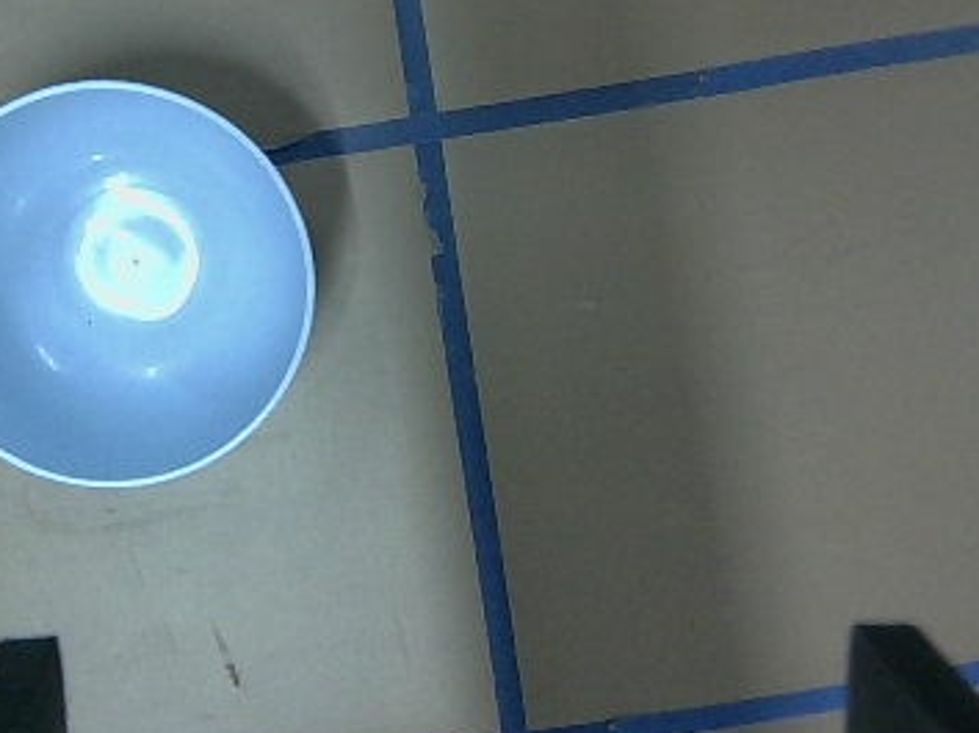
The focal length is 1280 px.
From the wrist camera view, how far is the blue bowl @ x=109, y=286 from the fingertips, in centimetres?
33.3 cm from the fingertips.
